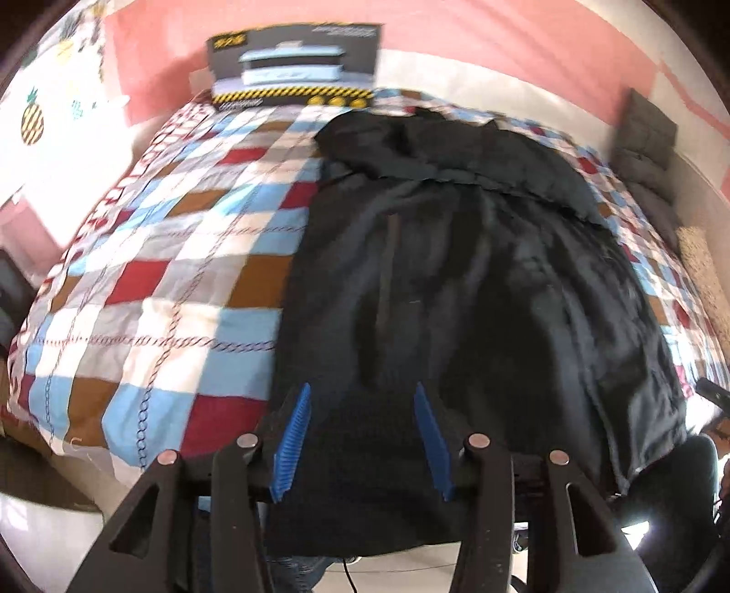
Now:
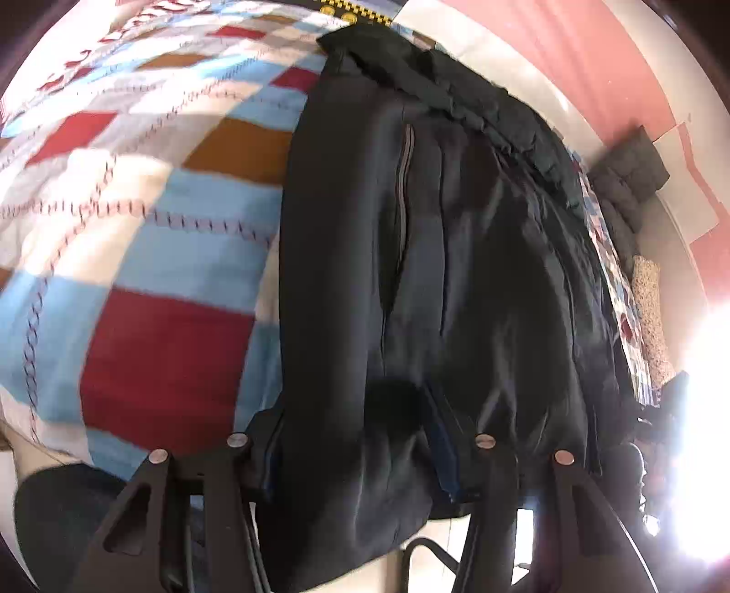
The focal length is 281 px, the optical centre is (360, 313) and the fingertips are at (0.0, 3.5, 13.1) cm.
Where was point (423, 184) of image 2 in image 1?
[404, 270]
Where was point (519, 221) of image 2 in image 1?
[505, 270]
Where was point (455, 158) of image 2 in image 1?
[439, 232]
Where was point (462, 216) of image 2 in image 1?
[444, 289]
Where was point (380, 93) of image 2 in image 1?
[366, 189]
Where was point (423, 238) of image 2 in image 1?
[401, 325]
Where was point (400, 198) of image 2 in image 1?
[381, 293]
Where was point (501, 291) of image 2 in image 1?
[483, 347]
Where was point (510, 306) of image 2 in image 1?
[495, 359]
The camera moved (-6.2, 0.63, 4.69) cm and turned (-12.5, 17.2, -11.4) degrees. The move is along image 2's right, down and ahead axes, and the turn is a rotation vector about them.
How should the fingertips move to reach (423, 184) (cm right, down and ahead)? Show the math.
Match in image 1: (404, 270)
Lens distortion: small
Corrected for the turn = (404, 270) rotated by (12.5, -17.2, 11.4) degrees = (334, 206)
Shift in x = 334 - 423 = -89 px
Pixels from centre = 334 - 360 = -26 px
Depth = (focal length * move right - pixels from centre * move ahead) / shift = (281 * (-6.2) - (-26) * 4.69) / (-89) = (-1742.2 - (-121.94)) / (-89) = -1620.26 / (-89) = 18.2 cm
Right of the camera: about 4.4 cm
Down from the camera: about -9.2 cm
From the fingertips = (right, down, depth) - fingertips = (4.4, -9.2, 18.2) - (0.0, 3.5, 13.1) = (4.4, -12.7, 5.1) cm
Between the fingers? no
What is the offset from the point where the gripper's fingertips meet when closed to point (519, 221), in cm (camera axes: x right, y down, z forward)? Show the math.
Match in image 1: (505, 270)
Lens distortion: too large to triangulate
Depth: about 20.0 cm
Right of the camera: about 13.3 cm
Down from the camera: about -7.8 cm
From the fingertips = (right, down, depth) - fingertips = (13.3, -7.8, 20.0) - (0.0, 3.5, 13.1) = (13.3, -11.3, 6.9) cm
Between the fingers? no
